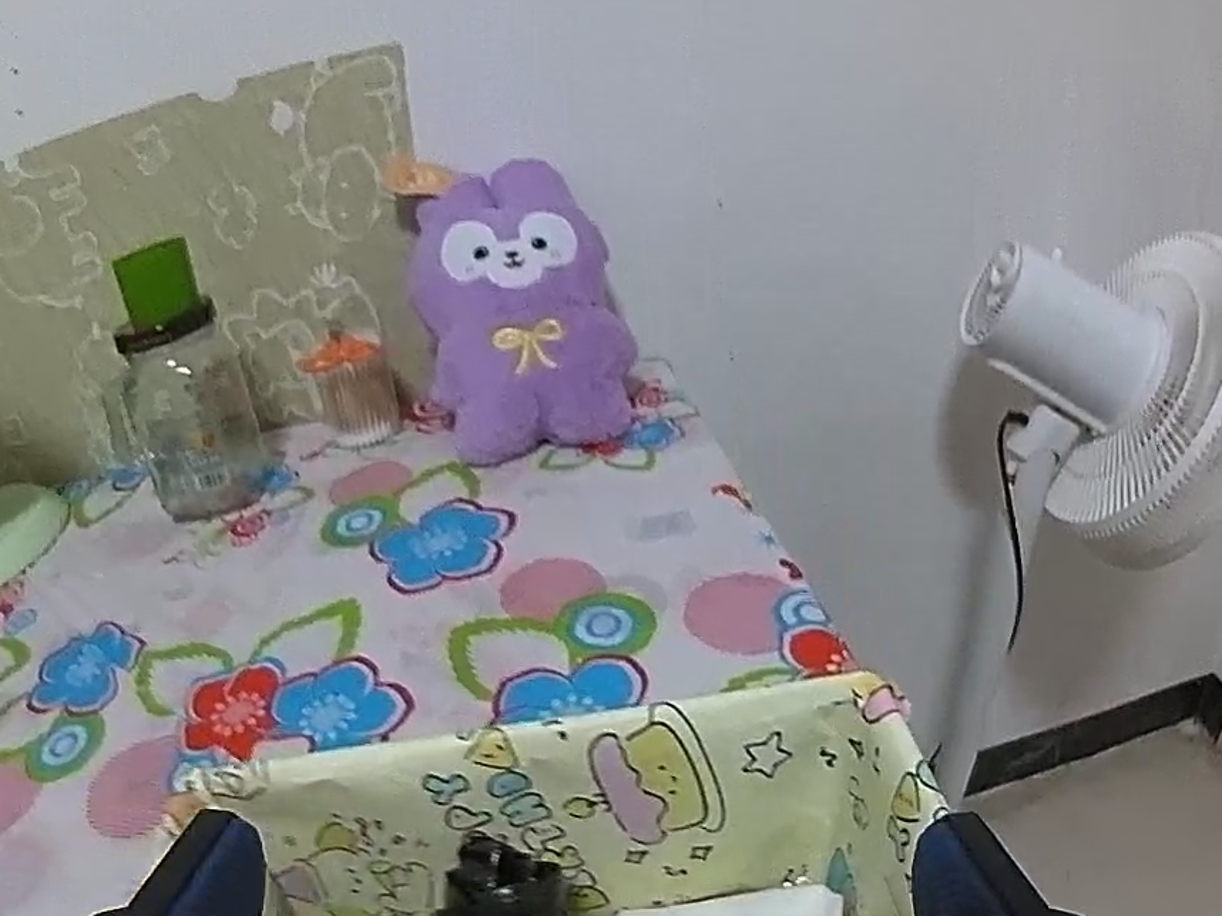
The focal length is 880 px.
Turned a quarter turn clockwise, would the white pedestal fan sit above the purple plush bunny in the picture?
=> no
Stitching this image onto the left end of a panorama, would the white pedestal fan sit nearer the stitch line than the far edge?
=> yes
